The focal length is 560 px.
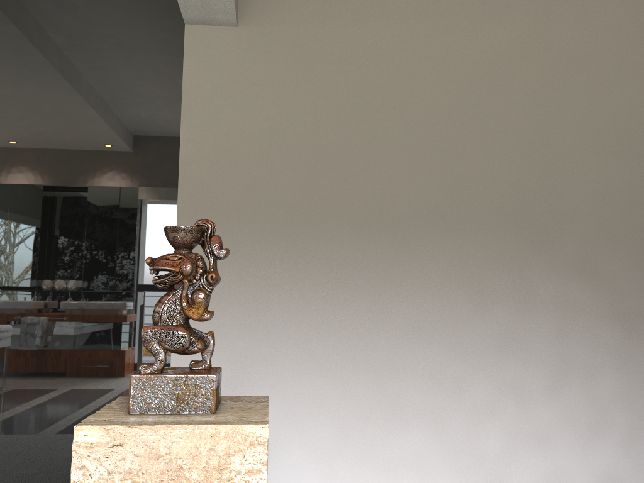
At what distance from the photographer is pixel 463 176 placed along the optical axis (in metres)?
2.91

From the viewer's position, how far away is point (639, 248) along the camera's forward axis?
2.95m

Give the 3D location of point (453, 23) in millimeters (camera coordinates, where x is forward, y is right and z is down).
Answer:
(3003, 710, -1143)

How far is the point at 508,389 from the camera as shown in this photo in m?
2.81

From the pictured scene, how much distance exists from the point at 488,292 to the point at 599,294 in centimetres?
59

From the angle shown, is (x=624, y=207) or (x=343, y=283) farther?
(x=624, y=207)

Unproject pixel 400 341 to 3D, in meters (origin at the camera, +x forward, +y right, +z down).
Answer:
(2.78, 0.39, 0.53)

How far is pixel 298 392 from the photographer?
2.71m

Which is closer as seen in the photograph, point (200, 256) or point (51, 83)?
point (200, 256)

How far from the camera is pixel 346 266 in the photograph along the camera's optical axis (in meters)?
2.80

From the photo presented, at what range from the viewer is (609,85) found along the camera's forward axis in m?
3.04

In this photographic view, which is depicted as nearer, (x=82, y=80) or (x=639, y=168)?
(x=82, y=80)

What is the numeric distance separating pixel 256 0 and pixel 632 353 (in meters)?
2.68

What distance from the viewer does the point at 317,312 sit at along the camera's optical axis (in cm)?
276

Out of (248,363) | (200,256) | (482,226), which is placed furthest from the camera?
(482,226)

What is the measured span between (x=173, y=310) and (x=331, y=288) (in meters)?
1.73

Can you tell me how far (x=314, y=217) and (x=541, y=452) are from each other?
1634 mm

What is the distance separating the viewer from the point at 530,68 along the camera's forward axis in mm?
3014

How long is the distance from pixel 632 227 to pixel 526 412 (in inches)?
44.7

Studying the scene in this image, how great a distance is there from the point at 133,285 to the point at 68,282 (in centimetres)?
31

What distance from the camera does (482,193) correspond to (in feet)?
9.55

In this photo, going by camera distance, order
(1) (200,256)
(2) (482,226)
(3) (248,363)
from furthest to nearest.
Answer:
1. (2) (482,226)
2. (3) (248,363)
3. (1) (200,256)

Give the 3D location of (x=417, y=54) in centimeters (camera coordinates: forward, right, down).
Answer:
(296, 51, -96)
